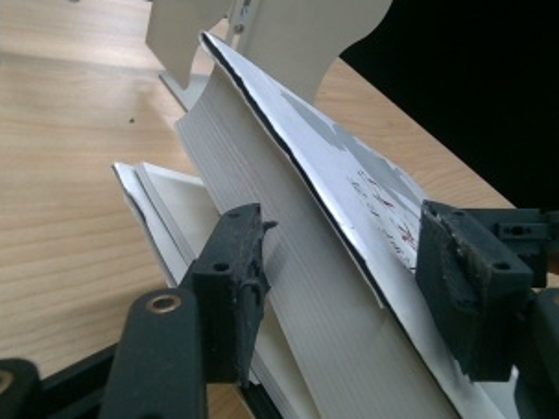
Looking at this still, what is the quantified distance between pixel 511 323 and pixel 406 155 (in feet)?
1.317

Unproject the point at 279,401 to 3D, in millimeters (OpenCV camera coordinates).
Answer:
(0, 47, 97)

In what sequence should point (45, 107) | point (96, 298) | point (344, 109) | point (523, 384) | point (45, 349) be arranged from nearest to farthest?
1. point (523, 384)
2. point (45, 349)
3. point (96, 298)
4. point (45, 107)
5. point (344, 109)

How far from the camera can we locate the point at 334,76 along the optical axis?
0.551 metres

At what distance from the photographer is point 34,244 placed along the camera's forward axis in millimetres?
191

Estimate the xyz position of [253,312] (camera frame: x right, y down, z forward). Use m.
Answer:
(-0.006, 0.023, 0.089)

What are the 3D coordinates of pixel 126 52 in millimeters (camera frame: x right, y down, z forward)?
(-136, -140, 364)

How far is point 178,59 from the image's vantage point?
1.011 ft

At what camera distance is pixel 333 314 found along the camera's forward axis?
0.102 m

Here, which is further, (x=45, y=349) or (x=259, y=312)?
(x=45, y=349)

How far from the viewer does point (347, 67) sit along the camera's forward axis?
610 mm

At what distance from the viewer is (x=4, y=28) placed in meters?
0.314

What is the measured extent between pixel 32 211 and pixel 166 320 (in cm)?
17.4

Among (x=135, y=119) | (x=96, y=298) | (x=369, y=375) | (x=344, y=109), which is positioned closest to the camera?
(x=369, y=375)

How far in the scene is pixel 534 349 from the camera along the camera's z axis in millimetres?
65

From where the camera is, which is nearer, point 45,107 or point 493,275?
point 493,275

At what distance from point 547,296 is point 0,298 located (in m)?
0.190

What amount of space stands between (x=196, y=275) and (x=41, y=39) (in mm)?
336

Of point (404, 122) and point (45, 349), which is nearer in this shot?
point (45, 349)

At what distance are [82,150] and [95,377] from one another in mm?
213

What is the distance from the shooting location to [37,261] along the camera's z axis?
18.6 cm

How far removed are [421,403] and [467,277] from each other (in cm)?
2.9

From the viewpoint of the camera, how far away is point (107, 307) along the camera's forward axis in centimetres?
18.3
